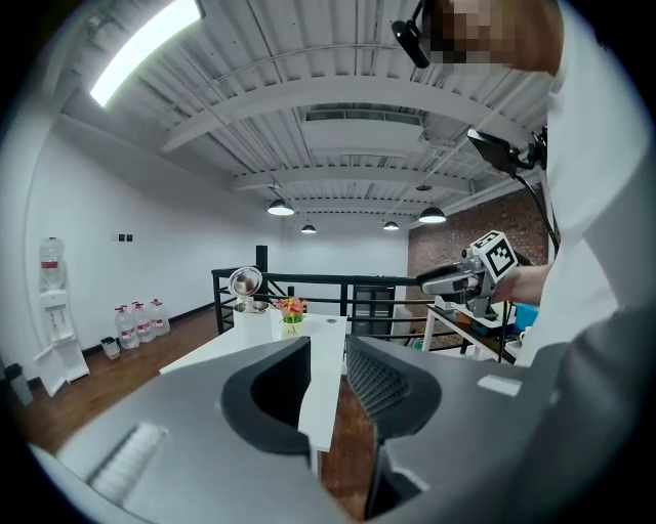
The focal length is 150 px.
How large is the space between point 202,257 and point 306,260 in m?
4.05

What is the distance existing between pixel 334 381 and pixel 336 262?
19.174 feet

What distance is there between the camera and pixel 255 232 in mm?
4597

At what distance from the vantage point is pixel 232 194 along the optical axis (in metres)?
3.33

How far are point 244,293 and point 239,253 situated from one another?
3.89 m

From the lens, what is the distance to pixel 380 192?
430.6 cm

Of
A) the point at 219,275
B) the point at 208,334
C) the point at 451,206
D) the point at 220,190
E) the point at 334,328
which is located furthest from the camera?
the point at 451,206

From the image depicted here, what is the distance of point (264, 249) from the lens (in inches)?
103.59

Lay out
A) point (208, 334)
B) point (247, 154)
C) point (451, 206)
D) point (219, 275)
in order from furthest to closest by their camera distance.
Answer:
point (451, 206) → point (247, 154) → point (208, 334) → point (219, 275)

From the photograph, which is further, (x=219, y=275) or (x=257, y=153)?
(x=257, y=153)

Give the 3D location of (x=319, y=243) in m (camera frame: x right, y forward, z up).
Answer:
(-0.368, 6.275, 0.730)

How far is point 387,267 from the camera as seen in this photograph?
6.26m

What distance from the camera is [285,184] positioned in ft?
10.56

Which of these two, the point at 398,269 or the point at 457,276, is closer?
the point at 457,276

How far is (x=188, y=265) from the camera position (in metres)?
2.27

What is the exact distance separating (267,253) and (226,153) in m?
2.10

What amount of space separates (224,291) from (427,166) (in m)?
4.15

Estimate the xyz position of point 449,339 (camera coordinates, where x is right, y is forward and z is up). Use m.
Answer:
(3.308, 3.304, -2.152)

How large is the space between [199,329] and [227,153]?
10.369ft

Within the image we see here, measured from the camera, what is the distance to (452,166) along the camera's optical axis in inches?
92.65

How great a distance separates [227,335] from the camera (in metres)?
0.66

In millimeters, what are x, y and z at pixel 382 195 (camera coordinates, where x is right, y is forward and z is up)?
(1745, 4570, 2080)

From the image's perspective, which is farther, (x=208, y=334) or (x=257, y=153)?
(x=257, y=153)
